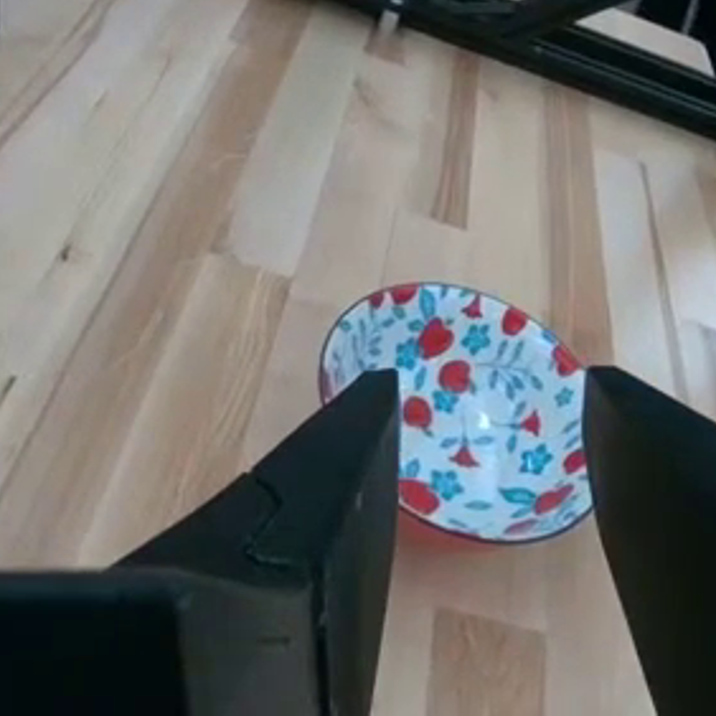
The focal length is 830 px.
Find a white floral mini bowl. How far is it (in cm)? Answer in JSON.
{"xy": [458, 412], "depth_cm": 36.8}
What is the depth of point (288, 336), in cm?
38.3
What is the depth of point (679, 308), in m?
0.501
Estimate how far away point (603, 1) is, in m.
0.611
